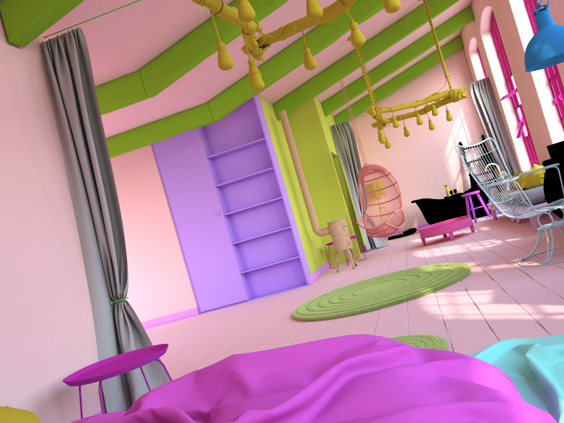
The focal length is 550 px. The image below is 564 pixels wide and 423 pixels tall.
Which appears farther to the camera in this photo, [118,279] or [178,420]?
[118,279]

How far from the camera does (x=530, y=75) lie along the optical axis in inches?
318

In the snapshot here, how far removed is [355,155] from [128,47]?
23.4 ft

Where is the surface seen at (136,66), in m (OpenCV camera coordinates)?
(-1.49, -1.49, 5.62)

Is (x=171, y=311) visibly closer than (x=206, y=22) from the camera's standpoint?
No

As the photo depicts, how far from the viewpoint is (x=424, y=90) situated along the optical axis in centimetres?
1306

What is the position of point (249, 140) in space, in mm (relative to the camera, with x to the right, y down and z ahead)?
(-511, -1115, 8647)

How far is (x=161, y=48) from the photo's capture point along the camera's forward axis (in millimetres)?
5571

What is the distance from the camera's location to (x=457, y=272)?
5251 mm

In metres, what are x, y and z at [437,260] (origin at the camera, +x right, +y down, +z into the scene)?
(1.97, 0.62, 6.89)

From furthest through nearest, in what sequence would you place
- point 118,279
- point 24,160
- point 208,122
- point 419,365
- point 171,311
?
point 171,311
point 208,122
point 118,279
point 24,160
point 419,365

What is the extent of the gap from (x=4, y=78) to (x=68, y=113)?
0.48 m

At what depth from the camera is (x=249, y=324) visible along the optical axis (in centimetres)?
613

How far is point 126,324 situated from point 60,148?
1361 millimetres

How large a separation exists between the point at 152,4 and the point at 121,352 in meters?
2.93

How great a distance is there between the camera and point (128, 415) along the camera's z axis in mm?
1814

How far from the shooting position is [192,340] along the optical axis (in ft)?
20.4

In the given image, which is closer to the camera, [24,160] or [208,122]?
[24,160]

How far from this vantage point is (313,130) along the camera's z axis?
10.4 m

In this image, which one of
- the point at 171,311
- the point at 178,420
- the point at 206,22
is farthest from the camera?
the point at 171,311

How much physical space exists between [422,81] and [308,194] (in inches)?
226

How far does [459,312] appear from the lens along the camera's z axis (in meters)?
3.87

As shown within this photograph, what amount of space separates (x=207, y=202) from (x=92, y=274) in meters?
4.75
